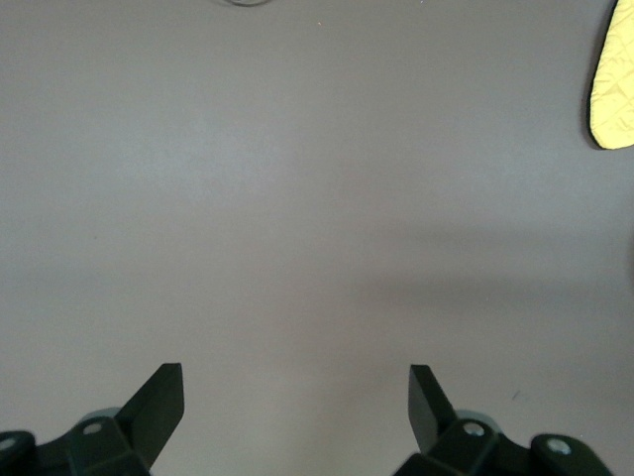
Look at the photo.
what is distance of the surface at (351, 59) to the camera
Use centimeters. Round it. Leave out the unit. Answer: 58
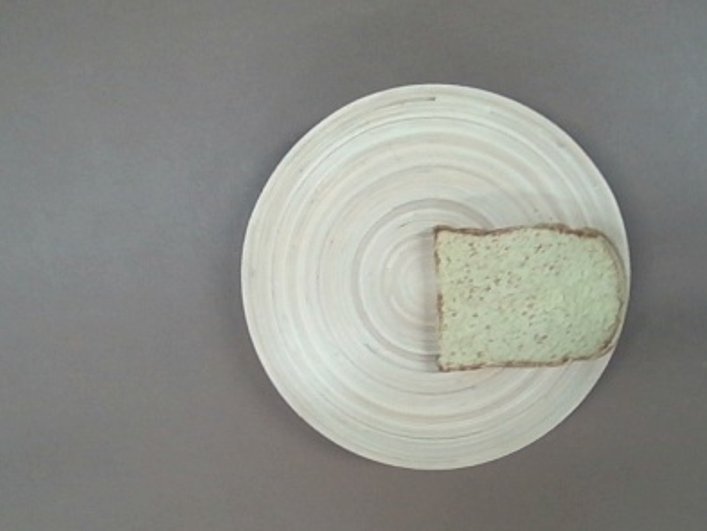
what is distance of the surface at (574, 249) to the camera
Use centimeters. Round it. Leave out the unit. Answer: 53
